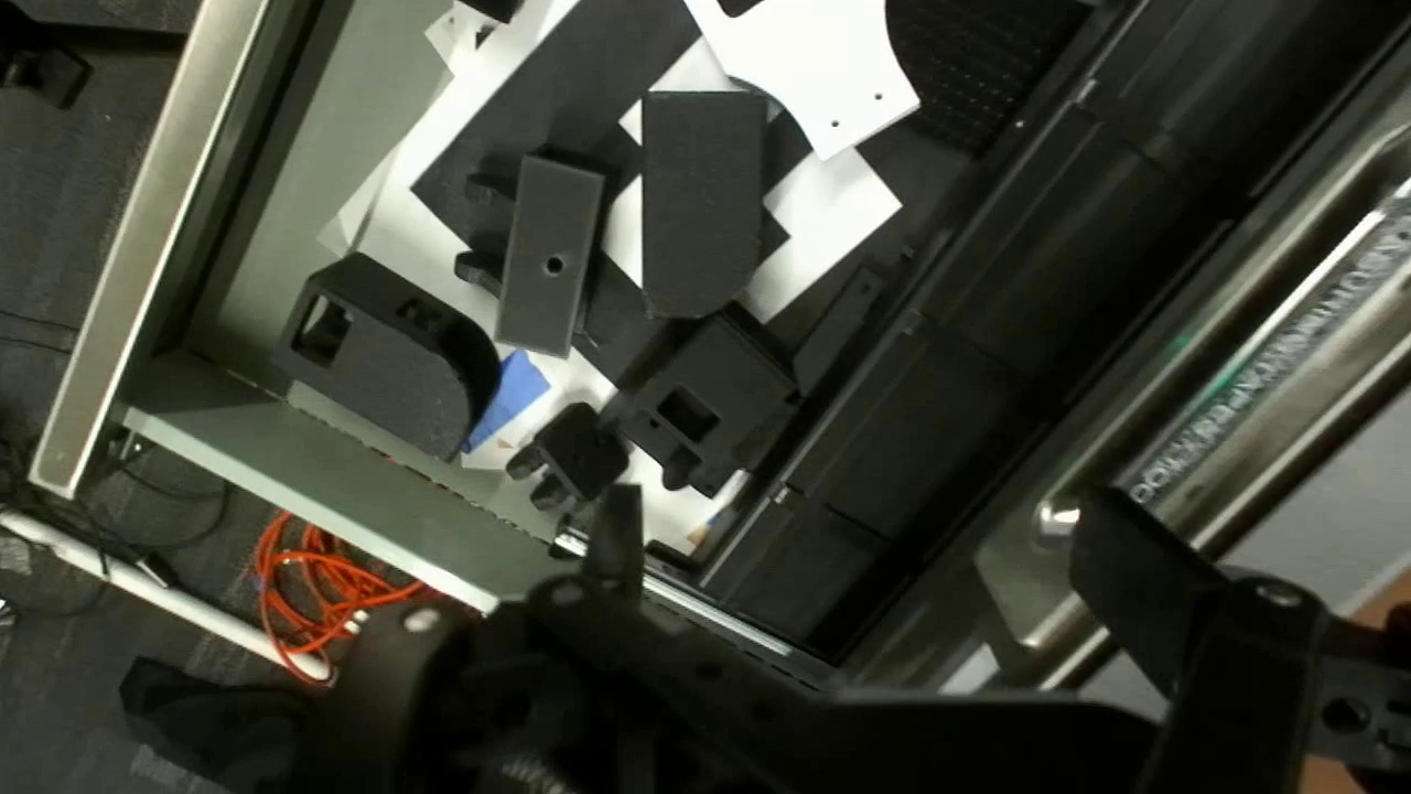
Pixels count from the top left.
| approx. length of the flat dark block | 2.9 in |
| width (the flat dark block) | 1.3 in |
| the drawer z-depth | 13.8 in |
